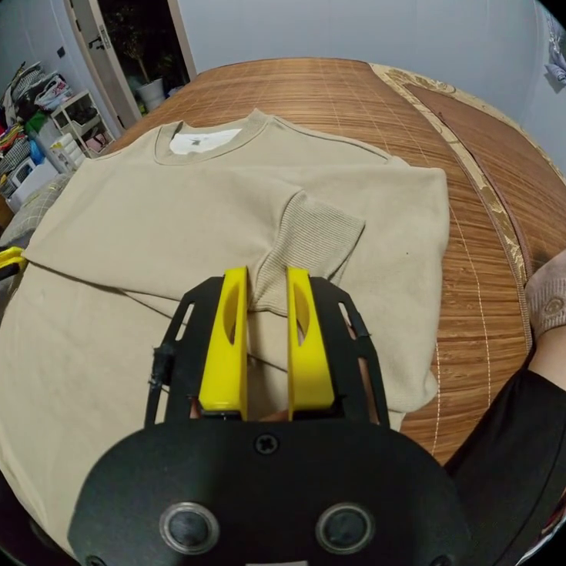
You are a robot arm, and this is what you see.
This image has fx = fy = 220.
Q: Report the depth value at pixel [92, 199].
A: 25.8 cm
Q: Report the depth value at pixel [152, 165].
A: 28.6 cm
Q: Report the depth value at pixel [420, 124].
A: 32.1 cm
